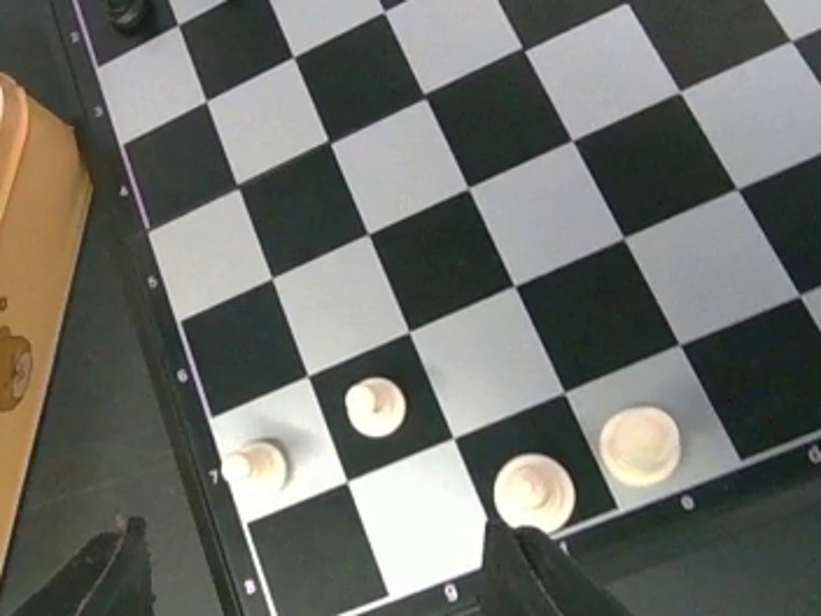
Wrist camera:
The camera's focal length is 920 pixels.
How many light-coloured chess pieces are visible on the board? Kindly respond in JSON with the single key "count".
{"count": 4}
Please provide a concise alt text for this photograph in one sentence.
A view from above of a chequered chessboard with a few pieces on it and dark gripper fingers visible at the bottom edge.
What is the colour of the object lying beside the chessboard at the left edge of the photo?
The object at the left edge is a tan or light orange colour.
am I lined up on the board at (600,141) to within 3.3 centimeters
no
